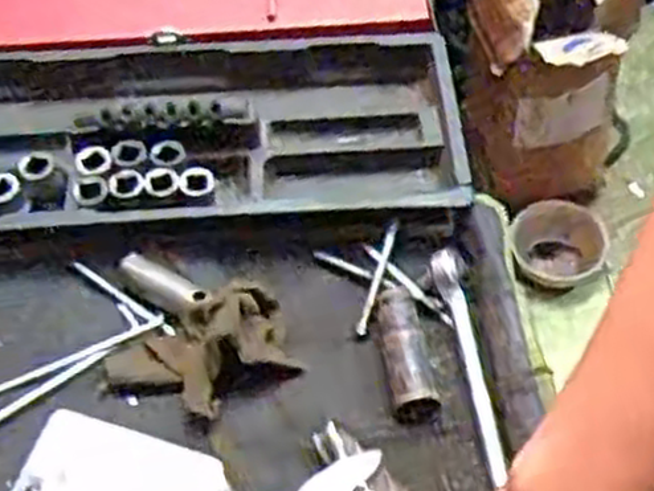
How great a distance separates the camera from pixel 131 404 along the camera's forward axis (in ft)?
1.89

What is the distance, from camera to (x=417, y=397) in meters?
0.56

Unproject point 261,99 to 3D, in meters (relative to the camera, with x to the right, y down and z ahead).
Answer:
(-0.045, -0.101, 0.702)

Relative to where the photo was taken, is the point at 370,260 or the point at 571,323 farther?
the point at 571,323

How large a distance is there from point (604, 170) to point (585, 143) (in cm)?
5.9

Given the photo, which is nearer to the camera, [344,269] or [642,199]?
[344,269]

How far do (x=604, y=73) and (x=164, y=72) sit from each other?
83.6 centimetres

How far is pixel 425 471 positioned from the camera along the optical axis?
54.8cm

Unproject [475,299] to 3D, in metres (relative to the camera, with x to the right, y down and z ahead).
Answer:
(0.089, 0.032, 0.599)

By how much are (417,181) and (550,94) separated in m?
0.78

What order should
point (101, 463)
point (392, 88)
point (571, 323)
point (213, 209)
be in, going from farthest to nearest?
1. point (571, 323)
2. point (392, 88)
3. point (213, 209)
4. point (101, 463)

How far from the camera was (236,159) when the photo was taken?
2.144 feet

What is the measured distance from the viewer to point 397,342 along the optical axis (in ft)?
1.90

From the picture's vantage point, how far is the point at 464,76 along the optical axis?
4.284ft

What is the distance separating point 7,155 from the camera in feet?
2.21

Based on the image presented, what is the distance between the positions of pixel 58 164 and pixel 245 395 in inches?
7.95

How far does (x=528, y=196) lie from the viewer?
5.111ft

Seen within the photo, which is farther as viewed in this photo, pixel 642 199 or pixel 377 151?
pixel 642 199

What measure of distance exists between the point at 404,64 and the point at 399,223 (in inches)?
5.54

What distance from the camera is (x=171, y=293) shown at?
0.61m

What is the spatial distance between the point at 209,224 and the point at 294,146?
9.1 cm

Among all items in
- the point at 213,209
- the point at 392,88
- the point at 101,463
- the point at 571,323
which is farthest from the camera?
the point at 571,323

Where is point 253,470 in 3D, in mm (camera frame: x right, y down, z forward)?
(-40, 123, 553)
